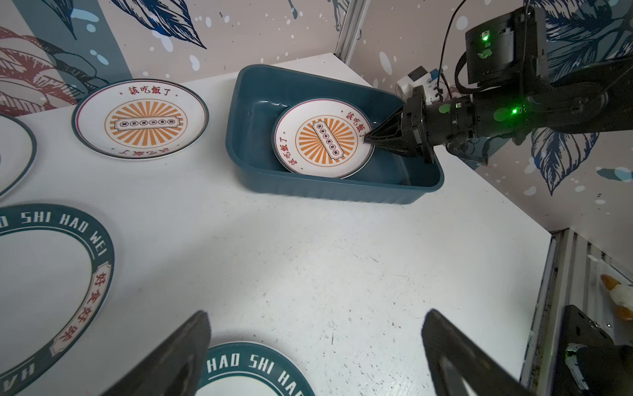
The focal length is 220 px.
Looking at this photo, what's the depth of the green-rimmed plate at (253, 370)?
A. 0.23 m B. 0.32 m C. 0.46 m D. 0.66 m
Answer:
A.
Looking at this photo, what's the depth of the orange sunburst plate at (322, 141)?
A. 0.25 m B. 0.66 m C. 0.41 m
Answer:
C.
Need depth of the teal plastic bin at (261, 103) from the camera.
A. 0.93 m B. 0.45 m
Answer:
B.
